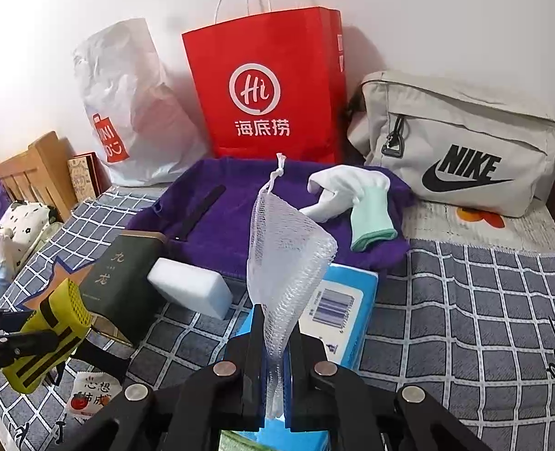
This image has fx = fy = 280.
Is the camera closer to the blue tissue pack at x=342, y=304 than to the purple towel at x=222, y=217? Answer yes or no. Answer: yes
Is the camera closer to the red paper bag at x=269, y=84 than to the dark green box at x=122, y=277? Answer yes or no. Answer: no
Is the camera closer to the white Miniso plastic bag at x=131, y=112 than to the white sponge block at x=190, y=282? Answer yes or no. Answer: no
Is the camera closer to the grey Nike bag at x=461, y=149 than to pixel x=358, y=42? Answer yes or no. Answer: yes
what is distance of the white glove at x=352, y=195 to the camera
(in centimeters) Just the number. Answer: 33.7
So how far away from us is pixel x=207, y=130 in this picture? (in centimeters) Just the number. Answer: 51.3
